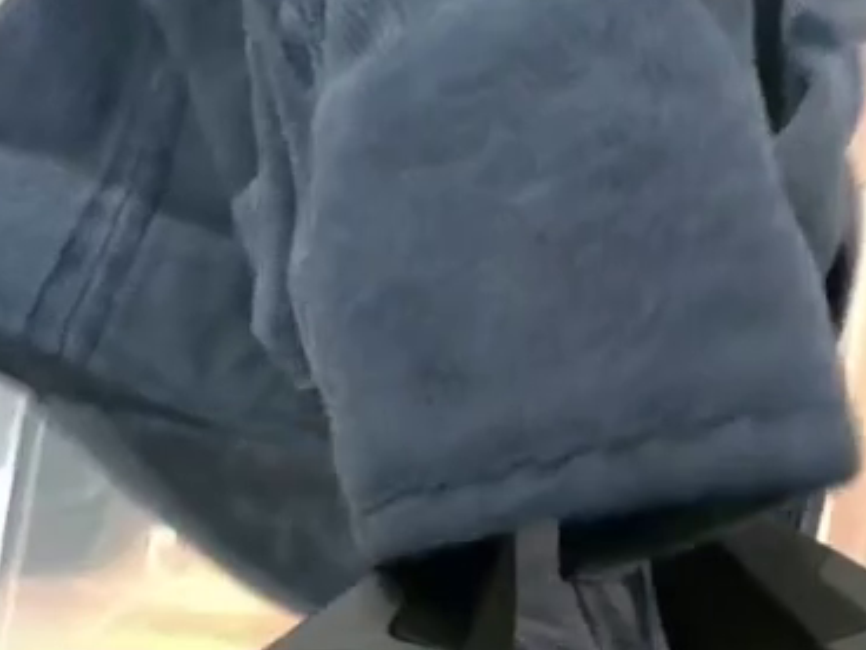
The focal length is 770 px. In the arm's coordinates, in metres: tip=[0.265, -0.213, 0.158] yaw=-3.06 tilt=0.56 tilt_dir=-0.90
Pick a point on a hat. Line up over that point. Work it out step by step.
Hat: pixel (551, 255)
Going straight down, the gripper lands at: (596, 497)
Offset right in the image ≈ 0.004 m
Offset up in the image ≈ 0.027 m
Image right, in the arm's axes = (cos(yaw), sin(yaw)) = (cos(-3.06), sin(-3.06)) = (-0.997, -0.082)
Image up, in the arm's axes = (-sin(yaw), cos(yaw)) = (0.082, -0.997)
Move = offset right × image right + offset up × image up = 0.004 × (-0.997, -0.082) + 0.027 × (0.082, -0.997) = (-0.002, -0.027) m
Goal = tip + move = (0.265, -0.213) + (-0.002, -0.027) = (0.263, -0.240) m
Length of the move = √((-0.002)² + (-0.027)²) = 0.027 m
Lined up before moving (within 0.02 m)? 0.027 ≥ 0.02, so no
